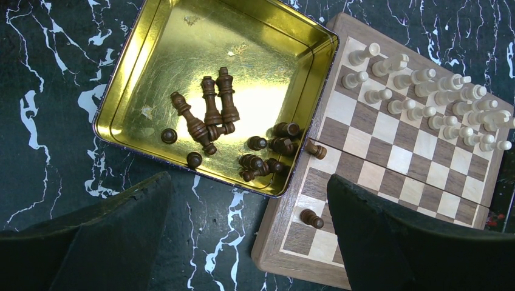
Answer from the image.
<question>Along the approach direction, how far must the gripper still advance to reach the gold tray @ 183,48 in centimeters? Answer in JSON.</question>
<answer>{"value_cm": 15.8}</answer>
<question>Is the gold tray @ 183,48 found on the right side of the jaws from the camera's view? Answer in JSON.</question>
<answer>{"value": false}</answer>
